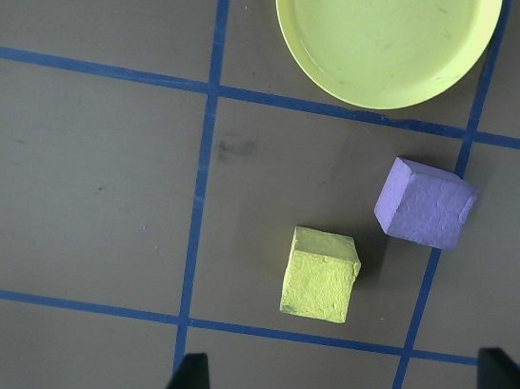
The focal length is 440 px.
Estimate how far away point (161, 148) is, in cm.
40.3
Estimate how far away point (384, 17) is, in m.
0.373
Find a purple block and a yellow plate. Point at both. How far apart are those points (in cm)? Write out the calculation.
Purple block: at (424, 204), depth ≈ 36.2 cm
Yellow plate: at (382, 37), depth ≈ 37.8 cm
Gap in the image plane ≈ 14.6 cm
Depth gap = 37.8 − 36.2 = 1.6 cm
Total distance = √(gap in the image plane² + depth gap²) = √(14.6² + 1.6²) = 14.7 cm
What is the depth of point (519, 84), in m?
0.393
